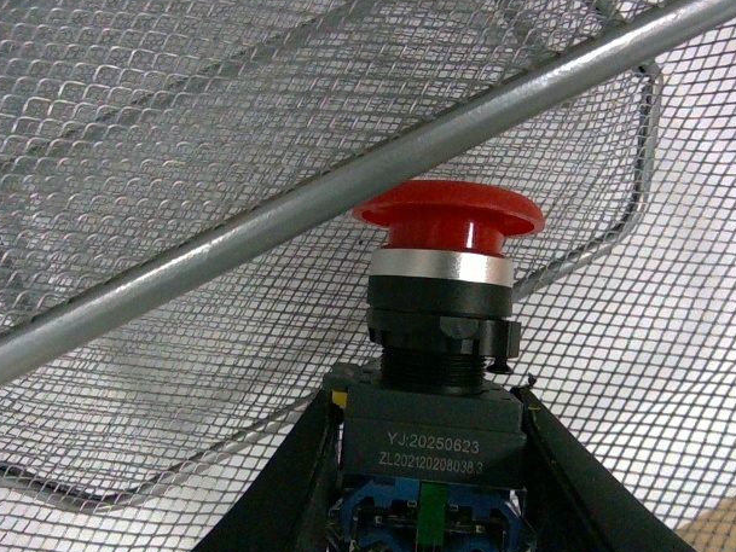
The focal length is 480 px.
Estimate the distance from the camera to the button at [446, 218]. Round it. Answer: 3 inches
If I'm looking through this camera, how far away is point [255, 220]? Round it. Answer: 3 inches
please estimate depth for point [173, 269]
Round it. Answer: 3 inches
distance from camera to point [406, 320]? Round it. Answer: 3 inches
